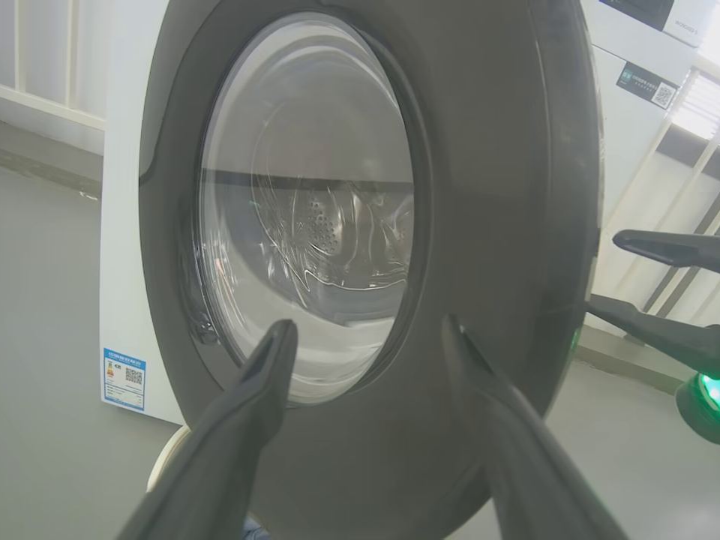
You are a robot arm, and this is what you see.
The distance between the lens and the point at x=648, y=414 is 117 centimeters.
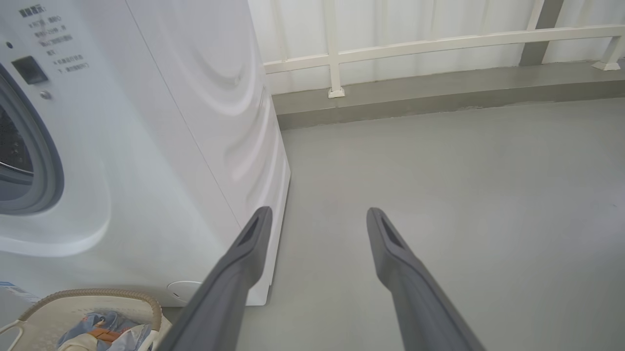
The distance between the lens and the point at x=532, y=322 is 40 centimeters.
